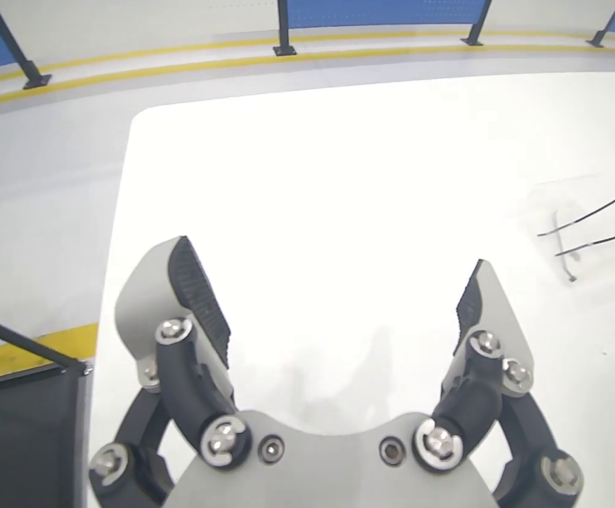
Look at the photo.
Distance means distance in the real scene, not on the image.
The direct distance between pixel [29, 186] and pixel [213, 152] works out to 1437 millimetres.
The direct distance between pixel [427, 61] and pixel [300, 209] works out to 2105 millimetres.
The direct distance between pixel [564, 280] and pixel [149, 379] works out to 320 millimetres.
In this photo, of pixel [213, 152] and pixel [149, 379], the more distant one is pixel [213, 152].
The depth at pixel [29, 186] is 1243 millimetres.
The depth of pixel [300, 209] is 280 millimetres.
